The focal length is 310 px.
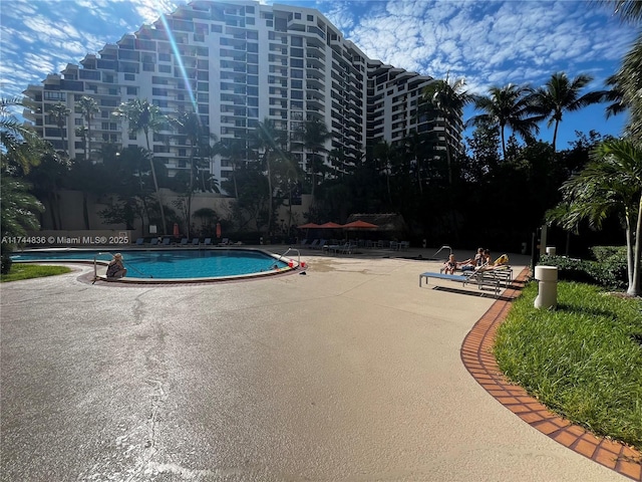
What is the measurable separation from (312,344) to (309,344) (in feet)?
0.14

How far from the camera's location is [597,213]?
842 cm

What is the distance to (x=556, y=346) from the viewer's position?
154 inches

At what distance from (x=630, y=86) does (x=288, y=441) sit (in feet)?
36.0

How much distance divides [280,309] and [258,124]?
97.6ft

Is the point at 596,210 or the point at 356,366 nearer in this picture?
the point at 356,366

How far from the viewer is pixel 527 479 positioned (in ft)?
6.75

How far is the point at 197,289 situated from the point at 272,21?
73368 millimetres

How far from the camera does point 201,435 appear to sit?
2.49 meters

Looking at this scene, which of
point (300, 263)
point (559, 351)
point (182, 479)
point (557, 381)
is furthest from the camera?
point (300, 263)

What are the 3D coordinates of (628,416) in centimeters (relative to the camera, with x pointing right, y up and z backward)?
(251, -143, -257)

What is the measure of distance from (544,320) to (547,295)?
114 cm

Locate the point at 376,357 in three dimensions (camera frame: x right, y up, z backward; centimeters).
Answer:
(71, -149, -400)

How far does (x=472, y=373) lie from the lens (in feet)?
11.7

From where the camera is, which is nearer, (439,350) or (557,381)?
(557,381)

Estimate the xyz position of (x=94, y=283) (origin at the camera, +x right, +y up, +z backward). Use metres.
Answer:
(-6.64, -1.25, -9.23)

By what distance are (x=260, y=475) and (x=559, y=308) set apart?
6.20m

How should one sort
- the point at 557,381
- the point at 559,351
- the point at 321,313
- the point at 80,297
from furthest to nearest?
the point at 80,297
the point at 321,313
the point at 559,351
the point at 557,381

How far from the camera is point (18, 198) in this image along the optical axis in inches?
442

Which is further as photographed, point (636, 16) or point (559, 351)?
point (636, 16)

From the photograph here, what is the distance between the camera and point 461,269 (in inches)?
436

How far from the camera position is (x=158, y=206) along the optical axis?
3225cm

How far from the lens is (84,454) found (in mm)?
2285
